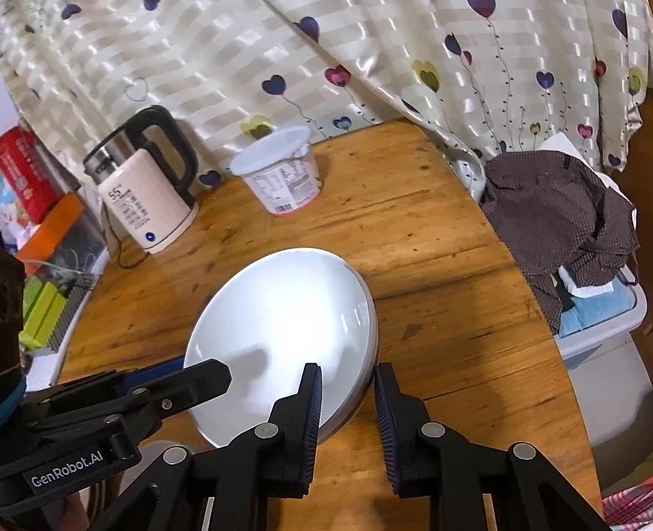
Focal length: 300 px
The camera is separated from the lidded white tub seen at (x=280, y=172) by 355 mm.
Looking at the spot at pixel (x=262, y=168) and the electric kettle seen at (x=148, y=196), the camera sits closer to the spot at pixel (x=262, y=168).
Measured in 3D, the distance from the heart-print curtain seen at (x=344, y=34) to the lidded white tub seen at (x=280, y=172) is 272 mm.
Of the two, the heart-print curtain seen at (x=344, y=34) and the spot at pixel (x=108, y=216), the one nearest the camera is the heart-print curtain seen at (x=344, y=34).
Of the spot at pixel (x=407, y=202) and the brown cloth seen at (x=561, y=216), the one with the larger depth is the brown cloth seen at (x=561, y=216).
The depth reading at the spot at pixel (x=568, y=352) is 425 mm.
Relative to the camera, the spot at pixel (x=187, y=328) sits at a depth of 327 mm.
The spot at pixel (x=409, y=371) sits 200 mm from the camera.
